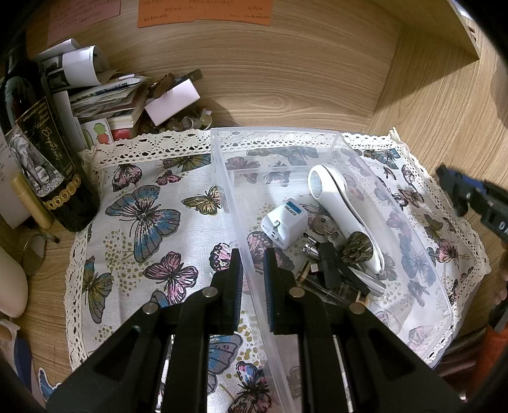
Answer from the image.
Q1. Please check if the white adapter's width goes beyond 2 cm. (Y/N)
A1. Y

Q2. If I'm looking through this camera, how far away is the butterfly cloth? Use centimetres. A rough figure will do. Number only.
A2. 18

